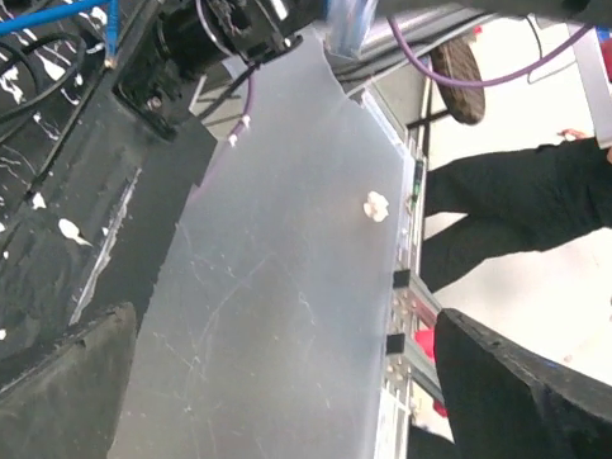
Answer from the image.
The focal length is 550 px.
> How far from the camera would you say the silver plate at pixel [270, 259] is? In metres, please.
roughly 0.589 meters
> Side offset from my fingertips to the silver plate at pixel [270, 259]? In metres, please.
left: 0.019 meters
